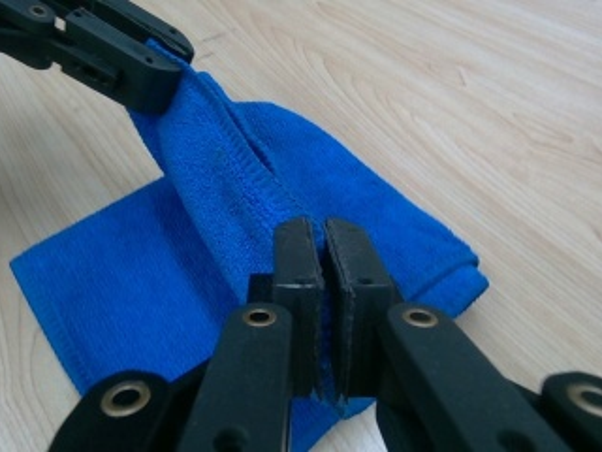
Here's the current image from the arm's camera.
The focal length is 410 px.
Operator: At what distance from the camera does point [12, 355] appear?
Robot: about 169 millimeters
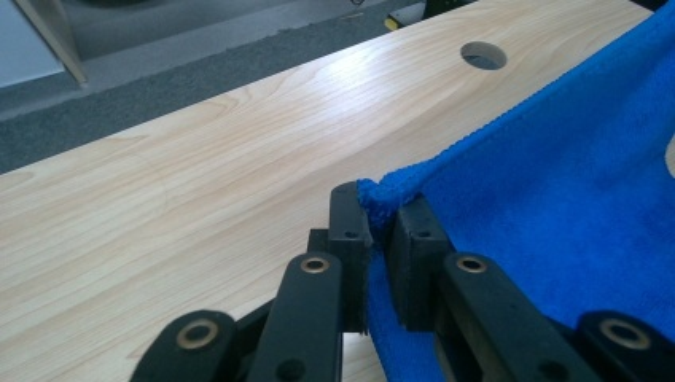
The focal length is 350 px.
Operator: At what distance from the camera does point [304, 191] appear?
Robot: about 264 millimeters
